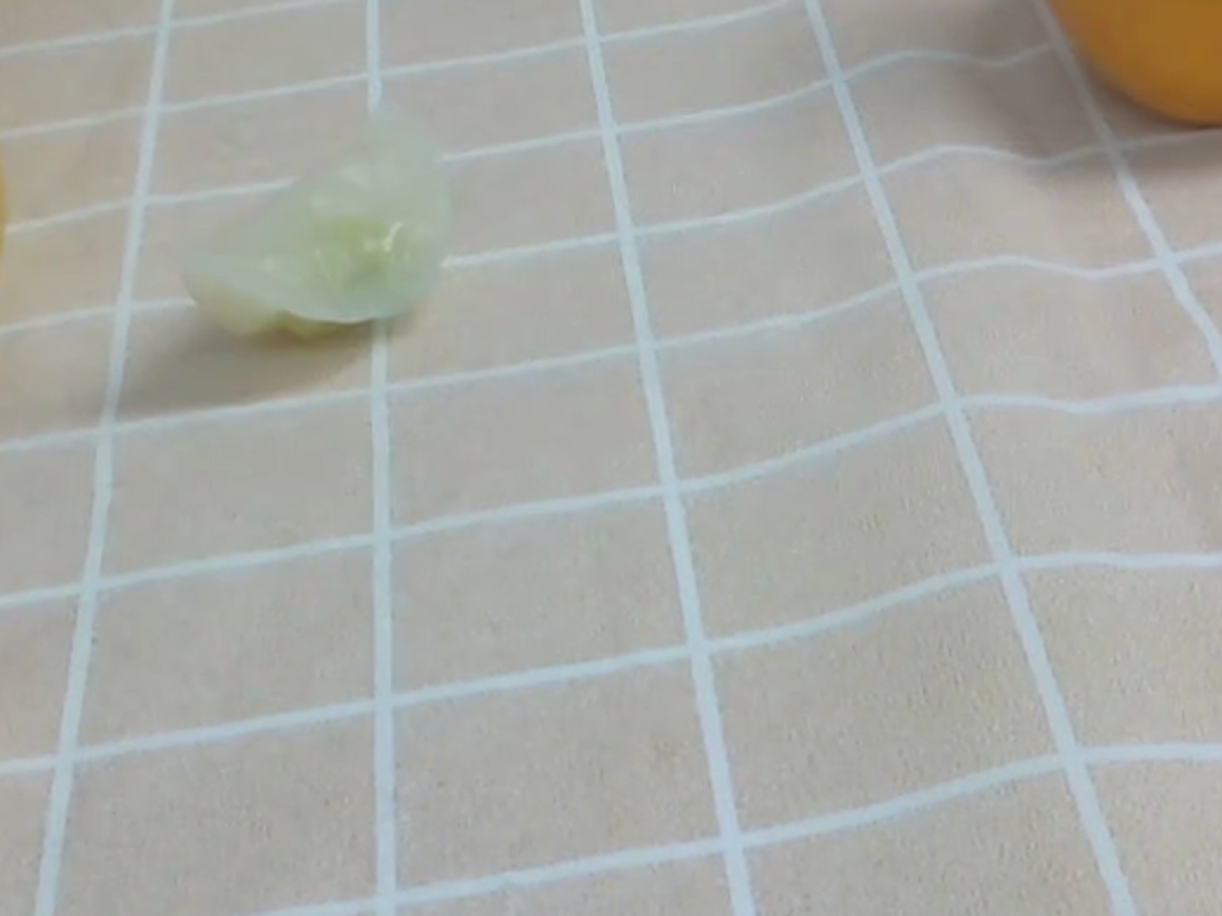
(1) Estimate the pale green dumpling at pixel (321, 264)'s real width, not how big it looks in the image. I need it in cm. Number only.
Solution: 3.2
